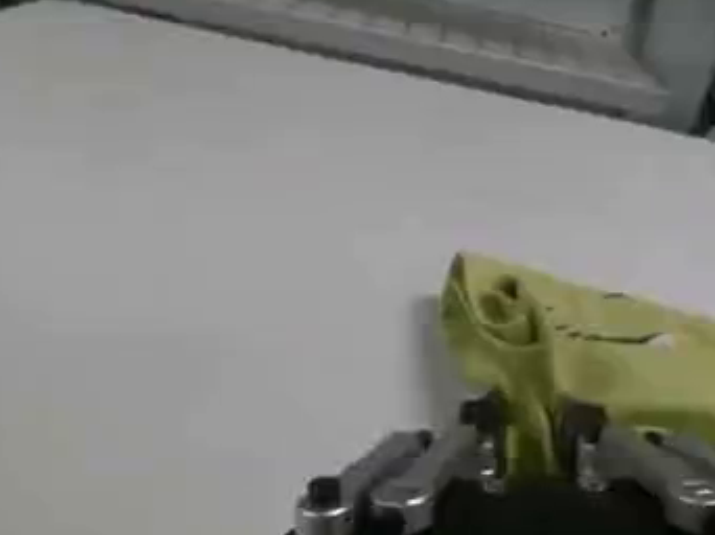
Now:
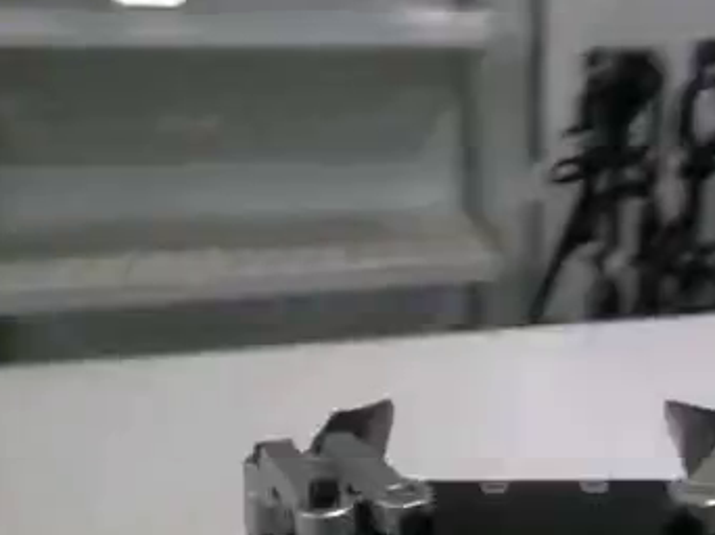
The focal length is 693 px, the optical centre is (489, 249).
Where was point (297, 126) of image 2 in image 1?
out of view
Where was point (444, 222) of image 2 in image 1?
[605, 52]
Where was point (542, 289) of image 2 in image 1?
hidden
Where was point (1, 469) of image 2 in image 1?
[239, 106]
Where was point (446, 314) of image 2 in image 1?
hidden
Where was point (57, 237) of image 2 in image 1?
out of view
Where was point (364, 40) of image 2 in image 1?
out of view
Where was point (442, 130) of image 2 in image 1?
out of view
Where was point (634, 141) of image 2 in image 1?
out of view
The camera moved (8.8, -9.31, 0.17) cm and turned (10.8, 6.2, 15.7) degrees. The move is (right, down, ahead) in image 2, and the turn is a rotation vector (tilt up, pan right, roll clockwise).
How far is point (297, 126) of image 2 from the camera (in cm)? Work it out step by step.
Match in image 1: out of view, so can't triangulate
Estimated depth ≈ 133.1 cm
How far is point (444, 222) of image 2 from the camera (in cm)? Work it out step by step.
Match in image 1: (605, 52)
Lens distortion: small
With the camera's turn undone = (605, 52) rotated by (-10.8, -6.2, -15.7) degrees = (489, 174)
Shift in y = 174 - 222 = -48 px
Pixels from centre = 174 - 249 = -75 px
Depth = (focal length * move down - pixels from centre * move ahead) / shift = (693 * (-9.31) - (-75) * 0.17) / (-48) = (-6451.83 - (-12.75)) / (-48) = -6439.08 / (-48) = 134.1 cm
